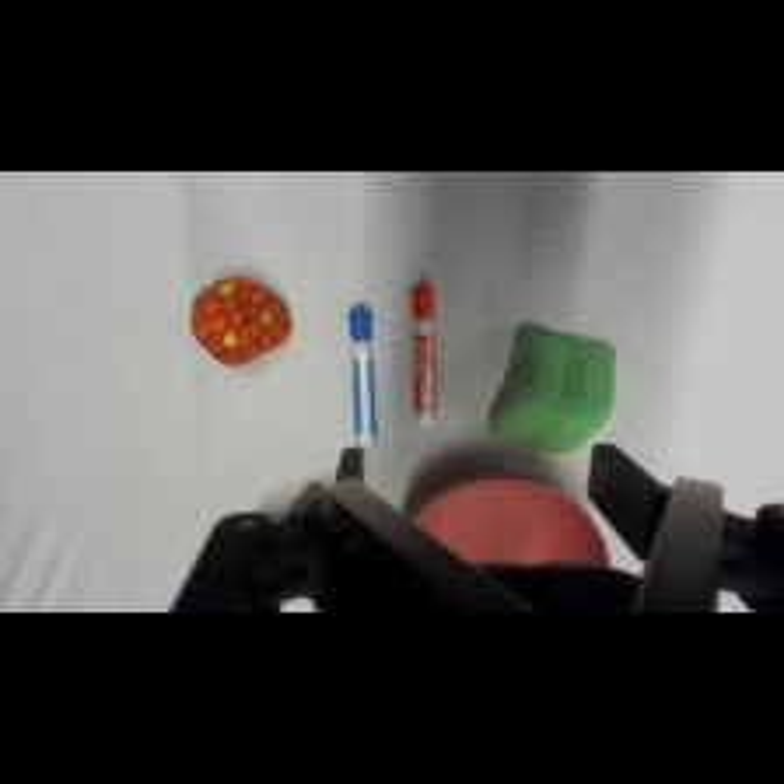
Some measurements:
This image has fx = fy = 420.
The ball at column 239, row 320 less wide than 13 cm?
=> yes
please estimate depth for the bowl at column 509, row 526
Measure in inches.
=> roughly 15.7 in
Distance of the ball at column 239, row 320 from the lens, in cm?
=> roughly 31.9 cm
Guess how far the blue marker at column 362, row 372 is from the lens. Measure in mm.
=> roughly 362 mm
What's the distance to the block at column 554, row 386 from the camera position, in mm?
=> roughly 326 mm
